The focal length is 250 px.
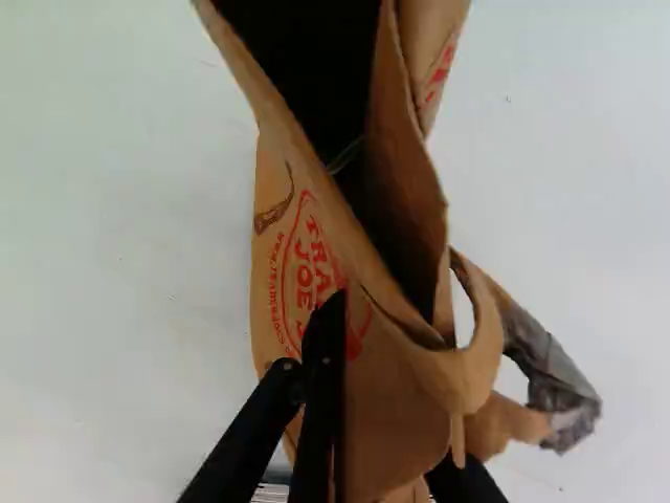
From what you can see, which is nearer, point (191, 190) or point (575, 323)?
point (191, 190)

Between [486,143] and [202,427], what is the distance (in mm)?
688

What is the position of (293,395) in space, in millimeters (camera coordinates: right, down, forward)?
(-24, 63, 119)

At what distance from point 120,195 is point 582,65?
65.8 cm

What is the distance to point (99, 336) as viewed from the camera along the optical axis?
16.71 inches

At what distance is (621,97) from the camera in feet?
1.044

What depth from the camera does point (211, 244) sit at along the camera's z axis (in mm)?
379

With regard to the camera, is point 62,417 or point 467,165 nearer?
point 467,165

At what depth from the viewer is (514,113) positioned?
0.327 m

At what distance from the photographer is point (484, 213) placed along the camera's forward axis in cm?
36.4

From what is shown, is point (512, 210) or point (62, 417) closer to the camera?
point (512, 210)

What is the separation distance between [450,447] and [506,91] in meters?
0.410

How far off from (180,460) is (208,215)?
1.701 ft

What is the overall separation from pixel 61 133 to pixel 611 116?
76.5cm

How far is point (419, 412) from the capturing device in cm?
10.4

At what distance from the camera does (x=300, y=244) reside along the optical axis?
0.210 meters

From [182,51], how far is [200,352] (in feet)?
1.455

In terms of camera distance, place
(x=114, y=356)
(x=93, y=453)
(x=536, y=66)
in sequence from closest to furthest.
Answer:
1. (x=536, y=66)
2. (x=114, y=356)
3. (x=93, y=453)

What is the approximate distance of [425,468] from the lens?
0.096m

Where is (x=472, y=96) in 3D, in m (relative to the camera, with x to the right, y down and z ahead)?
(0.168, -0.217, 0.322)

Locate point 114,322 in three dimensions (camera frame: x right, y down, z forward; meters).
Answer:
(-0.388, 0.100, 0.416)

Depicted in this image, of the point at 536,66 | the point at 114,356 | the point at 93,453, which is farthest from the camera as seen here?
the point at 93,453

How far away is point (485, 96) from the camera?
0.322m
